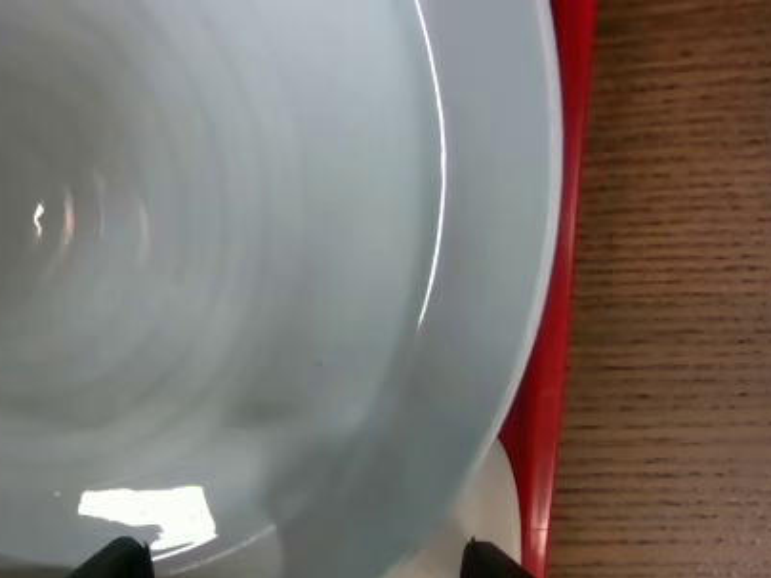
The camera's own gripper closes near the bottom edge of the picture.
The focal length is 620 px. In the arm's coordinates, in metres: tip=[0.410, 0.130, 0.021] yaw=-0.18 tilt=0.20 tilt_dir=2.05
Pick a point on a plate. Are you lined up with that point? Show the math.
Plate: at (126, 241)
Going straight down, the gripper lands at: (315, 498)
Error right in the image ~ -0.035 m
Error up in the image ~ 0.047 m
Image right, in the arm's axes = (cos(yaw), sin(yaw)) = (cos(-0.18), sin(-0.18)) = (0.984, -0.179)
Image up, in the arm's axes = (-sin(yaw), cos(yaw)) = (0.179, 0.984)
Move = error right * image right + error up * image up = -0.035 * (0.984, -0.179) + 0.047 * (0.179, 0.984) = (-0.026, 0.053) m
New position = tip + move = (0.410, 0.130) + (-0.026, 0.053) = (0.384, 0.183) m
Distance to move = sqrt((-0.026)**2 + 0.053**2) = 0.059 m
Lined up (within 0.02 m)? 0.059 >= 0.02, so no
